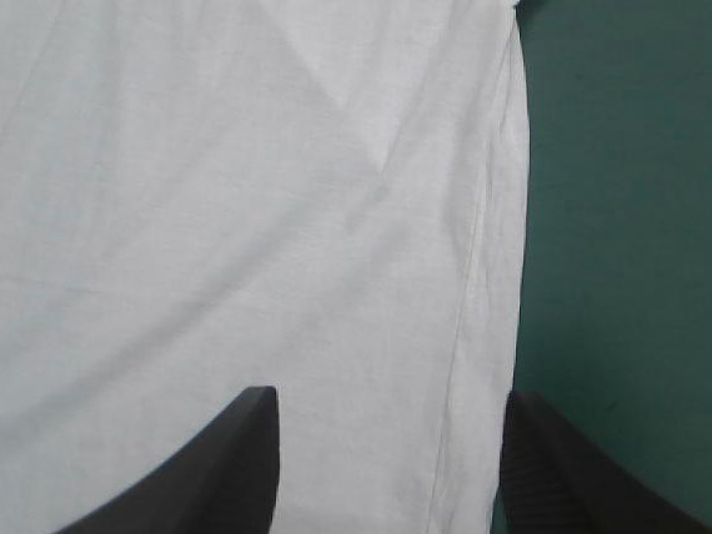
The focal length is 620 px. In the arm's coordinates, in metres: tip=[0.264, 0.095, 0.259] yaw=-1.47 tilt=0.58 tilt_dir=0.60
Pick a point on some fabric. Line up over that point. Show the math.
Fabric: at (244, 194)
Going straight down, the gripper lands at: (496, 392)
Error right in the picture ≈ -0.131 m
Error up in the picture ≈ 0.101 m
Picture right, in the arm's axes = (cos(yaw), sin(yaw)) = (cos(-1.47), sin(-1.47)) = (0.101, -0.995)
Picture up, in the arm's axes = (-sin(yaw), cos(yaw)) = (0.995, 0.101)
Move = error right × picture right + error up × picture up = -0.131 × (0.101, -0.995) + 0.101 × (0.995, 0.101) = (0.087, 0.141) m
New position = tip + move = (0.264, 0.095) + (0.087, 0.141) = (0.351, 0.236) m
Length of the move = √(0.087² + 0.141²) = 0.166 m
Already lined up (within 0.02 m)? 0.166 ≥ 0.02, so no
